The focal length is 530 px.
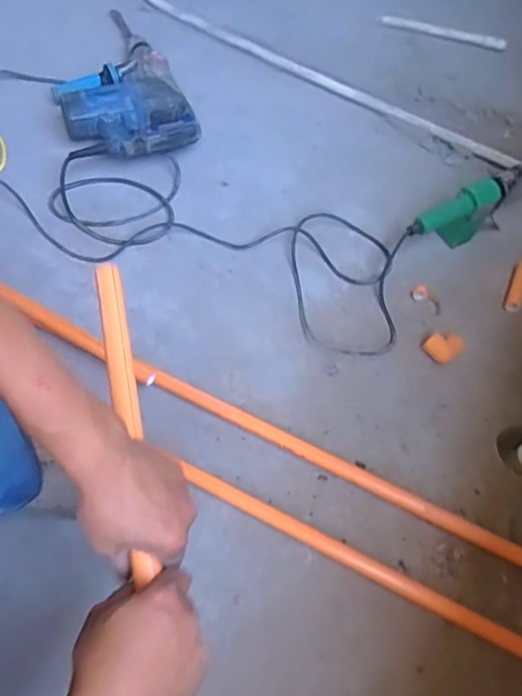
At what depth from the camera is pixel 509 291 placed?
103.9 centimetres

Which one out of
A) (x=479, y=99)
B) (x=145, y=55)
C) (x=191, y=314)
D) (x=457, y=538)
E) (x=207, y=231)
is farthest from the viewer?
(x=479, y=99)

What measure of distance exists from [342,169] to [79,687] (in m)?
1.09

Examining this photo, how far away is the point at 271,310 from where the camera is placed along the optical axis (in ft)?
3.19

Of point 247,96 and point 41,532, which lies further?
point 247,96

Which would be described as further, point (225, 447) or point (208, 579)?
point (225, 447)

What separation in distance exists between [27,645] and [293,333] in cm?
63.8

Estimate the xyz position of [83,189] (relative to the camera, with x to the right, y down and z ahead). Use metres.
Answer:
(-0.356, -0.308, 1.090)

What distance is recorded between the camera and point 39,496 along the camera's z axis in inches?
26.11

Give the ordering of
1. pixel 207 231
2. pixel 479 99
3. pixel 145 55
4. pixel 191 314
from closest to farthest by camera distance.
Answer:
1. pixel 191 314
2. pixel 207 231
3. pixel 145 55
4. pixel 479 99

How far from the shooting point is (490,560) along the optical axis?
0.76 metres

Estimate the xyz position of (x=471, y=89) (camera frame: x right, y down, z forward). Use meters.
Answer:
(0.486, -0.591, 1.407)

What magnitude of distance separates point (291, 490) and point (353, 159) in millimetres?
742

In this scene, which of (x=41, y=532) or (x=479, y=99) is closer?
(x=41, y=532)

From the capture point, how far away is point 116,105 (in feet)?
3.63

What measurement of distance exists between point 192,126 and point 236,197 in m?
0.16

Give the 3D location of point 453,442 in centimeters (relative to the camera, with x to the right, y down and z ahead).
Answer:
(31.1, 15.9, 87.6)

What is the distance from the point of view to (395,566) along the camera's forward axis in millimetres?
742

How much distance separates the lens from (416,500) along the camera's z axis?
795 mm

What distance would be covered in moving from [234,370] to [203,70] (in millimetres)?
803

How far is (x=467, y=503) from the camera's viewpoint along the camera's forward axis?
811mm

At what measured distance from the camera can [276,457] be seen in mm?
812

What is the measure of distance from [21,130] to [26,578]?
0.96 meters
